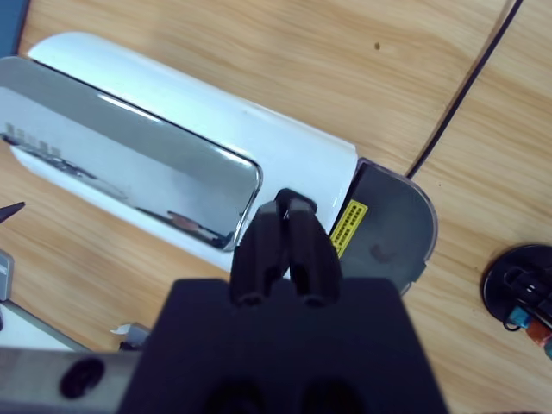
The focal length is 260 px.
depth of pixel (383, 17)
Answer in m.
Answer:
0.286 meters, roughly.
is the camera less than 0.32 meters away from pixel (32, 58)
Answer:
yes
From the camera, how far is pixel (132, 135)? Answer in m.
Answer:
About 0.128 meters.
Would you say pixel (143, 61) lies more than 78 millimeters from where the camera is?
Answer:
yes
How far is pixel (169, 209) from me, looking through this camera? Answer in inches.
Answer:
It's about 5.3 inches away.
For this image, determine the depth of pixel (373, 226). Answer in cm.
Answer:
I'd estimate 16.9 centimeters.
